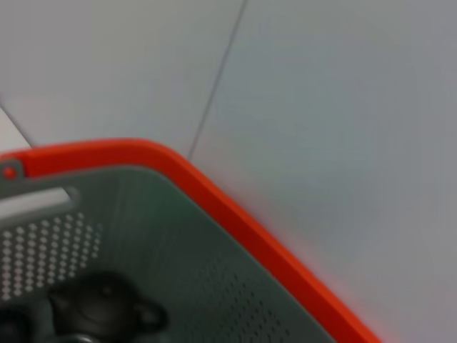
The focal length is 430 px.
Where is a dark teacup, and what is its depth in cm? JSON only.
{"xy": [101, 308], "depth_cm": 39.9}
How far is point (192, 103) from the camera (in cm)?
37.4
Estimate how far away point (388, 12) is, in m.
0.250
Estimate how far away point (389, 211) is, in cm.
28.1
